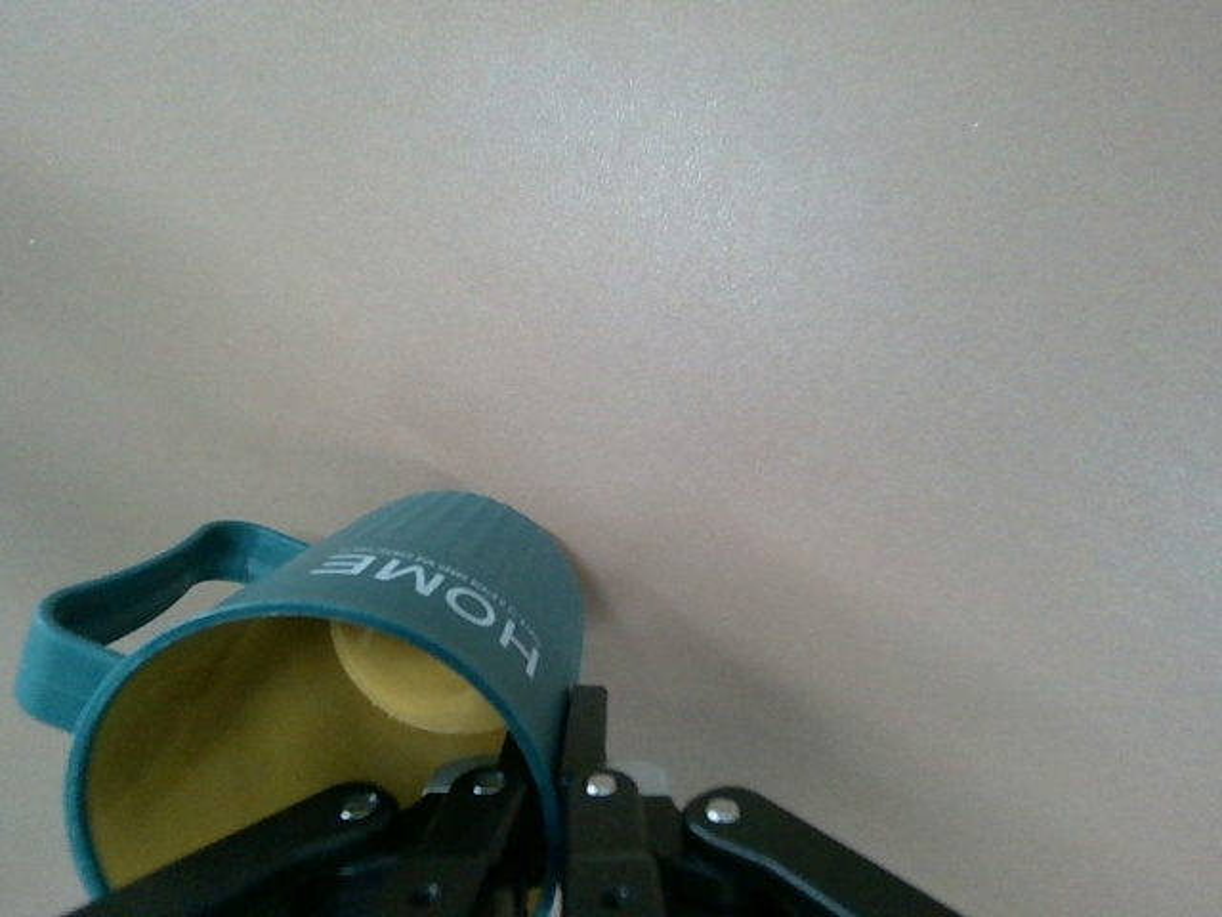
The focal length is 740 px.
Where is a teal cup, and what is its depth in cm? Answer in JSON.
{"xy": [379, 654], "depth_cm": 20.3}
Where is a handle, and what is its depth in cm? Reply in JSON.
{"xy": [86, 616], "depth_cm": 15.9}
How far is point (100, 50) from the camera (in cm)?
24.2
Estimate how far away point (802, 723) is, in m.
0.235
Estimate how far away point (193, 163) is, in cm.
24.2
